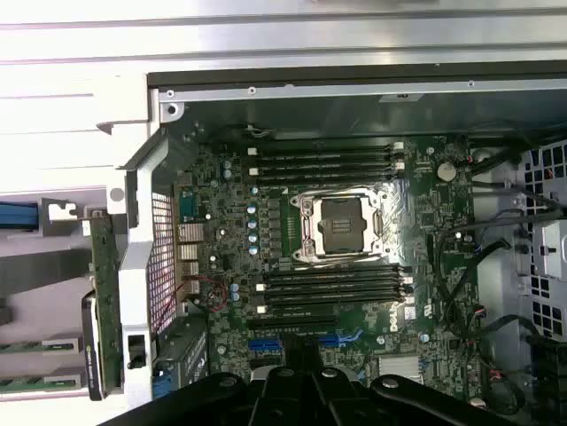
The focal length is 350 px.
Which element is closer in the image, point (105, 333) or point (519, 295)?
point (105, 333)

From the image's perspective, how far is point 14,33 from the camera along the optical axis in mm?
378

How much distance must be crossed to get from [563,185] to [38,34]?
1.847 feet

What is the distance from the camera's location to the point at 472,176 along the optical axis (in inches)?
14.72

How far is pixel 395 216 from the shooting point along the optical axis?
363 millimetres

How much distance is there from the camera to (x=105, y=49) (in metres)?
0.38

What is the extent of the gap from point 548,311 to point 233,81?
0.37 meters

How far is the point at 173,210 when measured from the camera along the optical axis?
1.063 ft

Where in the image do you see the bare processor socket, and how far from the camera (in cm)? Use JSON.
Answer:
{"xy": [340, 221], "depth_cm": 35.9}

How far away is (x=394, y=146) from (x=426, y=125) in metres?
0.04

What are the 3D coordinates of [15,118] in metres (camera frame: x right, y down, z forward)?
(-0.292, -0.107, 0.376)

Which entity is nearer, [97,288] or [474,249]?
[97,288]

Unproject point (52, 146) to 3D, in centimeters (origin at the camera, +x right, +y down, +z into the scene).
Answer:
(-25.1, -7.6, 37.6)

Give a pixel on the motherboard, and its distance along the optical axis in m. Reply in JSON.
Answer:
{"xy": [425, 221], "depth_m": 0.365}

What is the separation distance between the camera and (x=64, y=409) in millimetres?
369

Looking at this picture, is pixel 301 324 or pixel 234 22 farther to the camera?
pixel 234 22

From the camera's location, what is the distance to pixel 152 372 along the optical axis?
21.1 centimetres

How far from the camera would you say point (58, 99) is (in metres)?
0.38

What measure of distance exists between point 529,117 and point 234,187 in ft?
0.90
